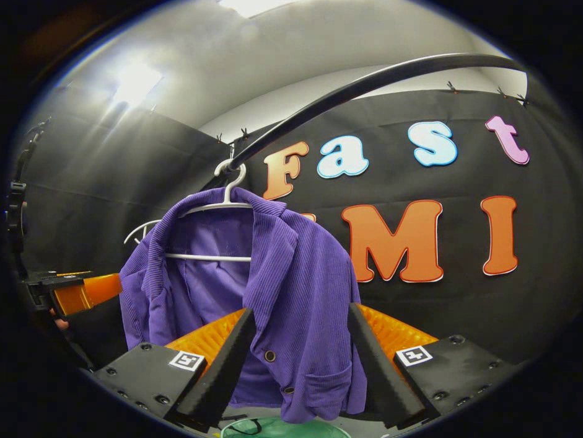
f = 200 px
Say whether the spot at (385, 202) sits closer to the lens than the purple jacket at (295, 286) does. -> No
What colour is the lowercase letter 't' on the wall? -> The letter 't' is pink.
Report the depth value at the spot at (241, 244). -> 35.3 cm
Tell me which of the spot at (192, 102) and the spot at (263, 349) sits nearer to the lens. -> The spot at (263, 349)
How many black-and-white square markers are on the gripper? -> There are two black-and-white square markers on the gripper.
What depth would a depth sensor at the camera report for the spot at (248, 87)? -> 207.0 cm
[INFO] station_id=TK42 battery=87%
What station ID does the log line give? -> TK42
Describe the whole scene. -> A purple corduroy jacket hangs on a white hanger from a curved dark rail, with a gripper's two fingers reaching towards it. Behind it, a black fabric backdrop carries large colourful letters, and a bright light shines from the ceiling.
